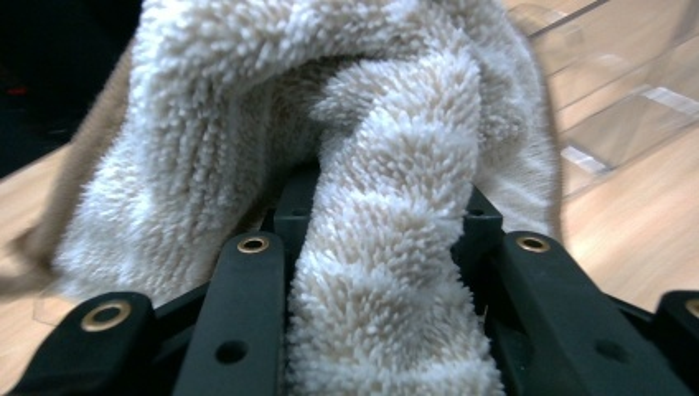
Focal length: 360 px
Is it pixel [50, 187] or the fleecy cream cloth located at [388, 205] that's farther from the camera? Pixel [50, 187].
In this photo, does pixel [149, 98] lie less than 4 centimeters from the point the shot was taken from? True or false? False.
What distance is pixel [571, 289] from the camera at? 6.2 centimeters.
